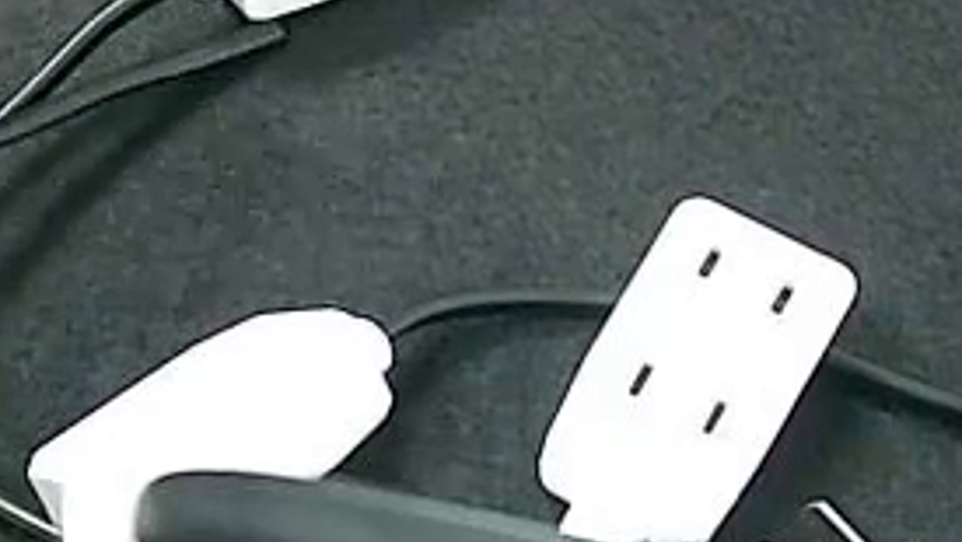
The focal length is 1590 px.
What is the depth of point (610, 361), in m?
0.24
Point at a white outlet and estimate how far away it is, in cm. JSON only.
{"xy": [722, 326], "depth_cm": 23.6}
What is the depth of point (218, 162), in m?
0.28
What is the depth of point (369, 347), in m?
0.24
